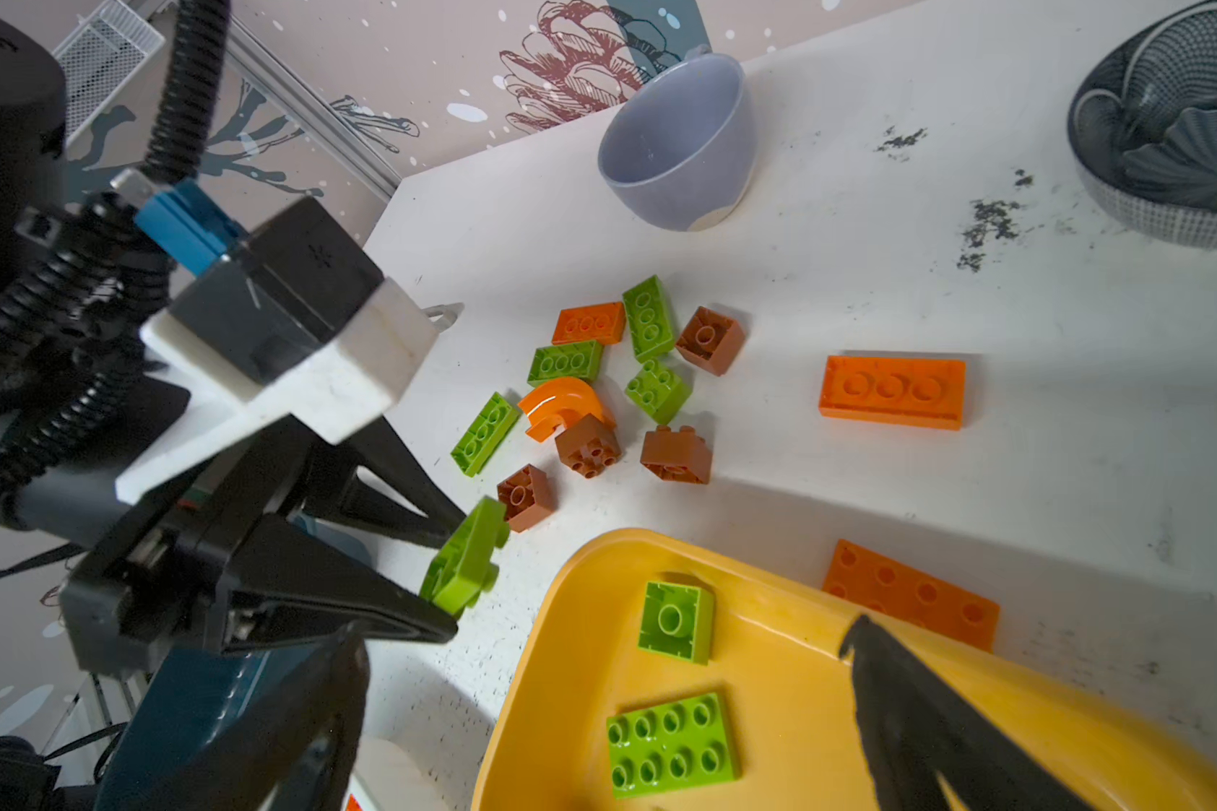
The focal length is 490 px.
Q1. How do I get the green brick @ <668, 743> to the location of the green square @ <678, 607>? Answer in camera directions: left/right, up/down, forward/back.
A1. right 0.007 m, up 0.054 m, forward 0.015 m

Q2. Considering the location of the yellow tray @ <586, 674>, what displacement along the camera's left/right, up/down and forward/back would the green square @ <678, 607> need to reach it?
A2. left 0.047 m, down 0.038 m, forward 0.012 m

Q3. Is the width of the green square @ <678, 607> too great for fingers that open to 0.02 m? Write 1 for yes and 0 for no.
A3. 1

